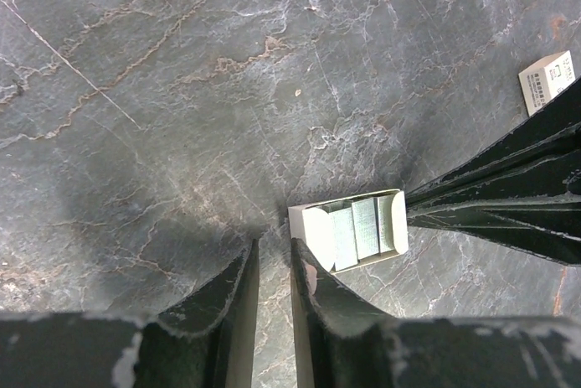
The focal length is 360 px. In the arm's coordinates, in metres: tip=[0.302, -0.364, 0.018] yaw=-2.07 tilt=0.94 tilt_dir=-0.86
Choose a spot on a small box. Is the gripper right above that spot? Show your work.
Small box: pixel (547, 77)
Going straight down, the gripper lands at: (265, 245)
Gap right in the image ≈ 0.177 m
Gap up in the image ≈ 0.091 m
Image right, in the arm's axes = (cos(yaw), sin(yaw)) = (cos(-2.07), sin(-2.07)) = (-0.479, -0.878)
Image up, in the arm's axes = (-sin(yaw), cos(yaw)) = (0.878, -0.479)
Move = gap right * image right + gap up * image up = 0.177 * (-0.479, -0.878) + 0.091 * (0.878, -0.479) = (-0.005, -0.199) m
Target = tip + move = (0.302, -0.364) + (-0.005, -0.199) = (0.297, -0.563) m
Length of the move = sqrt((-0.005)^2 + (-0.199)^2) = 0.199 m
Lined up (within 0.02 m)? 0.199 >= 0.02, so no
